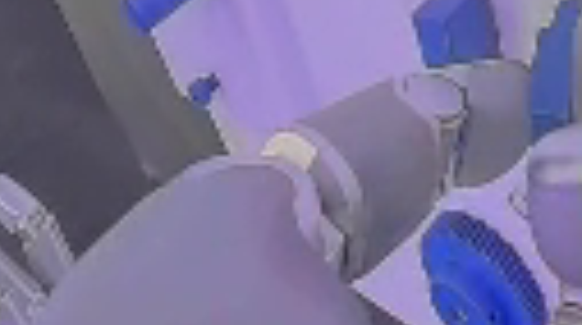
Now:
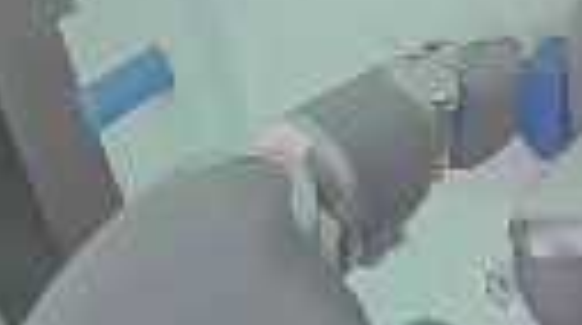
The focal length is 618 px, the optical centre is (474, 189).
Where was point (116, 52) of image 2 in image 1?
out of view
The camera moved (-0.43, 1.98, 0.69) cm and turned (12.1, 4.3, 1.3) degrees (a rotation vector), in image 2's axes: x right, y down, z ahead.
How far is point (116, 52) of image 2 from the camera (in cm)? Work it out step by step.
Same point in image 1: out of view, so can't triangulate
Estimated depth ≈ 26.2 cm
